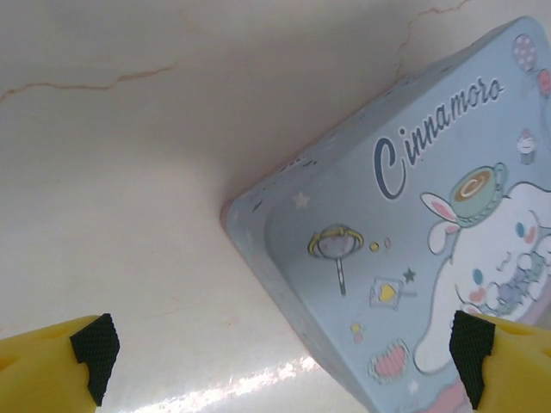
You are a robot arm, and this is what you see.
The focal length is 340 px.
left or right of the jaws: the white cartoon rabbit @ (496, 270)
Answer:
Right
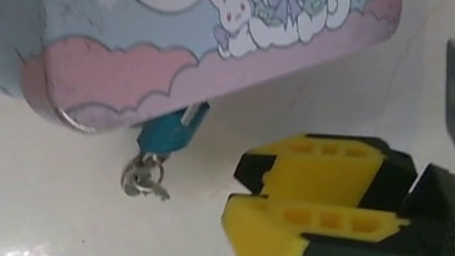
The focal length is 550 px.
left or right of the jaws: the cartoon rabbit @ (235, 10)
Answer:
Right
